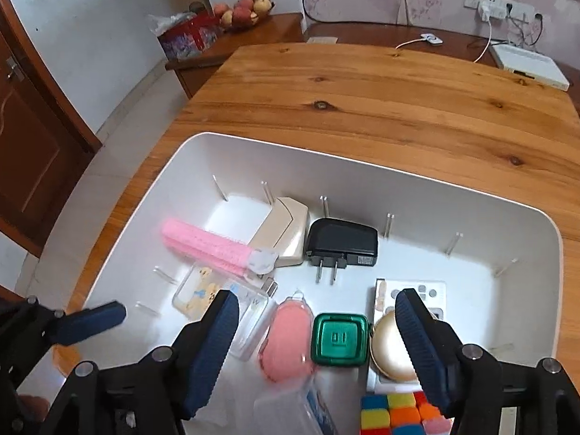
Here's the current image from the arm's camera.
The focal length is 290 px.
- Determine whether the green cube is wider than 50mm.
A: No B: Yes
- A: No
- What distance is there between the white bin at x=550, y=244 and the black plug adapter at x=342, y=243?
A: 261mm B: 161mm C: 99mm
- B: 161mm
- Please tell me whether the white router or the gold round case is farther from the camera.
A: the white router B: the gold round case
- A: the white router
